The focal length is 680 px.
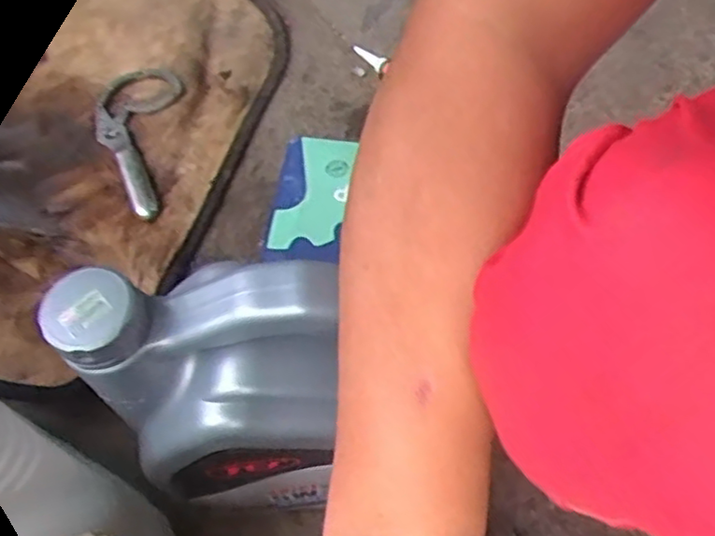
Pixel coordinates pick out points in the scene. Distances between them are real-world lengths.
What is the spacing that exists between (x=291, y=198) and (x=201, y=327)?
0.250 m

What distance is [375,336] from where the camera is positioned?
0.889 ft

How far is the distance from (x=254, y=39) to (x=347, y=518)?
0.692 meters

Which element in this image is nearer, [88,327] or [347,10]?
[88,327]

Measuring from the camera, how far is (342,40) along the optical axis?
2.708 ft

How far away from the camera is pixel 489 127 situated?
0.851ft

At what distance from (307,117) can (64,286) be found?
19.47 inches

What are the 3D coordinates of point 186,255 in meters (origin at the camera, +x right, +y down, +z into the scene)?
(-0.175, -0.013, 0.696)

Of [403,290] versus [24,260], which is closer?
[403,290]

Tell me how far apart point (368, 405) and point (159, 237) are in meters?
0.489

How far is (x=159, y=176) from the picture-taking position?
0.735 metres

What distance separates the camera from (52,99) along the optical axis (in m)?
0.817

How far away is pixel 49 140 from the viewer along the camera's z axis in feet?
2.533

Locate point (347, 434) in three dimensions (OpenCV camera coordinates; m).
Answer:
(-0.004, 0.067, 0.271)

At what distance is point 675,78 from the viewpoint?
27.13 inches

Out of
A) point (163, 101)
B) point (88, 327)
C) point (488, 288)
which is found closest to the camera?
point (488, 288)

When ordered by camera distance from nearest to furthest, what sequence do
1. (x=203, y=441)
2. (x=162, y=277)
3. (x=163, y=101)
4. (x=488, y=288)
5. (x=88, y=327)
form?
1. (x=488, y=288)
2. (x=88, y=327)
3. (x=203, y=441)
4. (x=162, y=277)
5. (x=163, y=101)

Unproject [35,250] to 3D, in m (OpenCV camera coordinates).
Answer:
(-0.333, -0.018, 0.701)

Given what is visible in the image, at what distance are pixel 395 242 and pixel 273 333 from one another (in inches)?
3.79

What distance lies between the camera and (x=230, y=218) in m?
0.714

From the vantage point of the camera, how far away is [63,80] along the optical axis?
2.784 ft

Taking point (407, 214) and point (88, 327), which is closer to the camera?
point (407, 214)

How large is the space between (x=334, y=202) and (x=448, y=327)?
12.33 inches
